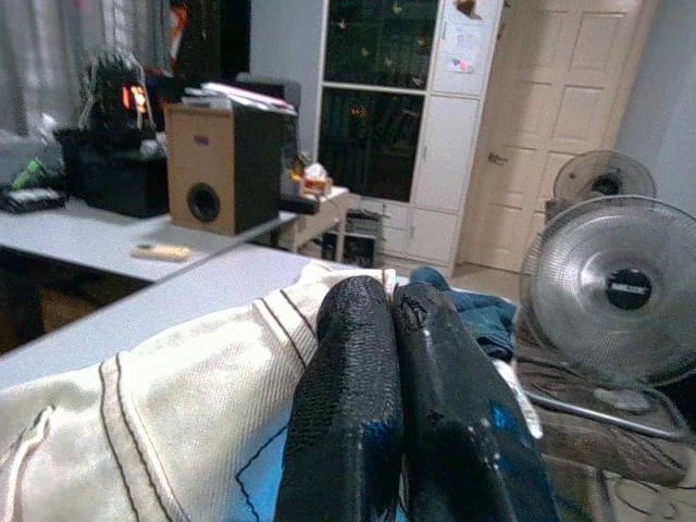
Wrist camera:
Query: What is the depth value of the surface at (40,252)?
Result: 38.9 inches
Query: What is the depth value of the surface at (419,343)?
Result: 2.8 inches
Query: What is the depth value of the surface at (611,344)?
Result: 42.5 inches
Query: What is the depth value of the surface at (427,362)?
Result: 2.6 inches
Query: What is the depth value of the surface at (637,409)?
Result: 42.3 inches
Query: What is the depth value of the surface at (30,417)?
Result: 4.8 inches
